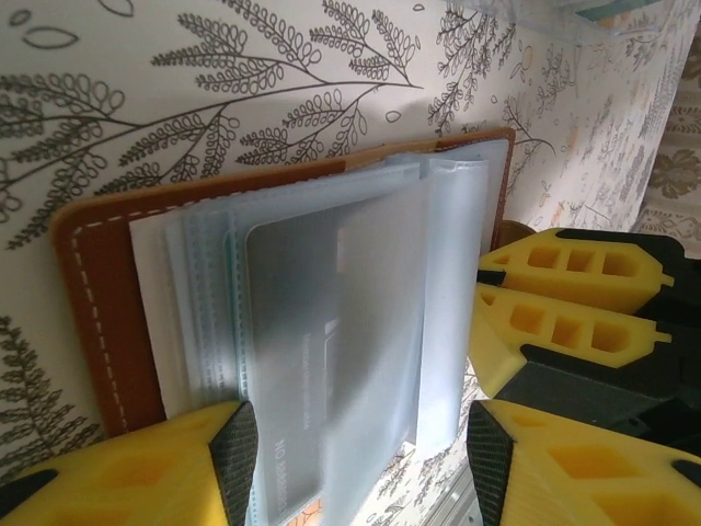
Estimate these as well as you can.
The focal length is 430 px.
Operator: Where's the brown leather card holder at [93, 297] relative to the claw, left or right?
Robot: left
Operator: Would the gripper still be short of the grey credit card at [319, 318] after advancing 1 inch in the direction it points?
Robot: No.
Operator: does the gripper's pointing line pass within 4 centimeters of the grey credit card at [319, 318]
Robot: Yes.
